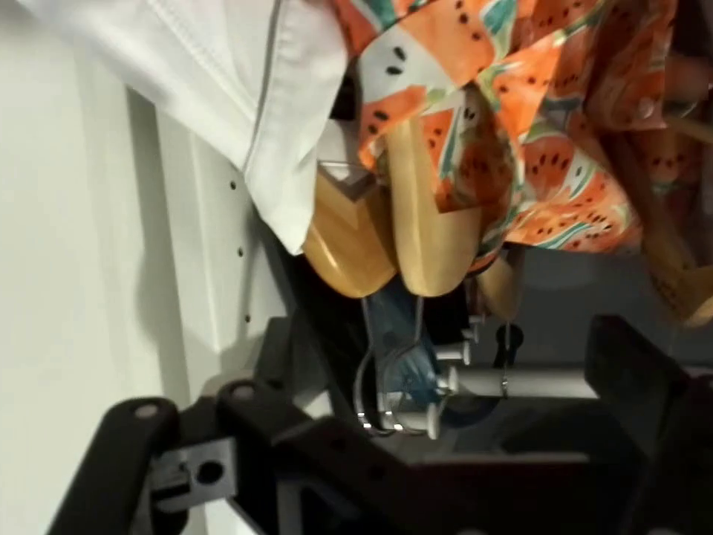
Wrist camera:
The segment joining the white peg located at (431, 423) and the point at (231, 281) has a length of 16 centimeters.
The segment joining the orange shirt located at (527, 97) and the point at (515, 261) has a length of 23 centimeters.
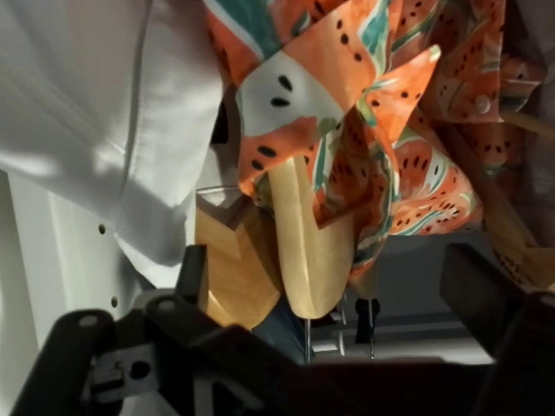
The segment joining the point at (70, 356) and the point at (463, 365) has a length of 8 centimeters.
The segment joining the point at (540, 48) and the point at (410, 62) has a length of 24 centimeters.
